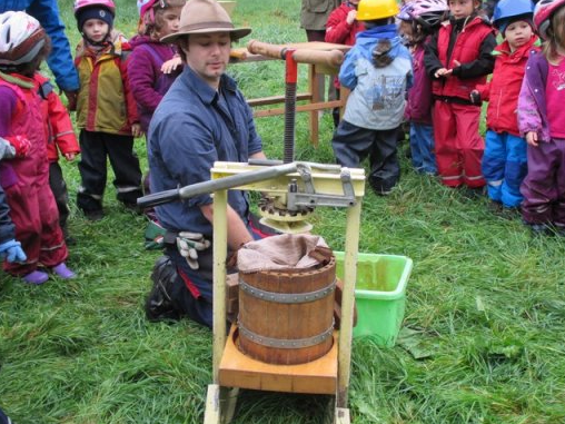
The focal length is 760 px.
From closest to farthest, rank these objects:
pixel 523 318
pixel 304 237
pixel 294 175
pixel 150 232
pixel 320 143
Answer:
1. pixel 294 175
2. pixel 304 237
3. pixel 523 318
4. pixel 150 232
5. pixel 320 143

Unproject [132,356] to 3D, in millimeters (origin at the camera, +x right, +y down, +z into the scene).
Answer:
(-750, 725, 3790)

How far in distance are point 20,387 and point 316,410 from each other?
142 cm

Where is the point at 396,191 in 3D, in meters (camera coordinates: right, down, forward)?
(0.95, -0.17, 6.35)

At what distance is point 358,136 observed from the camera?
6.35 m

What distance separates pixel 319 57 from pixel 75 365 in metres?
1.97

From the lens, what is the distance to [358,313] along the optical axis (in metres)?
3.77

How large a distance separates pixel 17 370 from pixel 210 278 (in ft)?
3.48

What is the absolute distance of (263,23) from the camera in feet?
54.1

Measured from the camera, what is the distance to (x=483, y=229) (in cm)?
556

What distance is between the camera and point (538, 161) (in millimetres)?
5399

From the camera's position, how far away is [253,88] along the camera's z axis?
33.5 feet

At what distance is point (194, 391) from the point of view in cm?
345

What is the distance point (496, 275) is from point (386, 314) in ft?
4.34

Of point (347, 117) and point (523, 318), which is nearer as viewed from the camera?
point (523, 318)

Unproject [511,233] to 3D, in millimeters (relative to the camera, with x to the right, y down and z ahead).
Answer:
(1638, 152, 5440)

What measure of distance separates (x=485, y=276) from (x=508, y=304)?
39 cm

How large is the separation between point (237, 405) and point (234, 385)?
401 millimetres

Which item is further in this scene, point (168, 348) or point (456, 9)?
point (456, 9)

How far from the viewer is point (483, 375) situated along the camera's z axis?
366 cm

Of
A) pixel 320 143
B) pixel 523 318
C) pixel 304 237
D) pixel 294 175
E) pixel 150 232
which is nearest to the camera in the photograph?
pixel 294 175

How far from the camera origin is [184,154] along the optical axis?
3573 millimetres

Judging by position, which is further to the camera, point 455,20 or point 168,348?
point 455,20
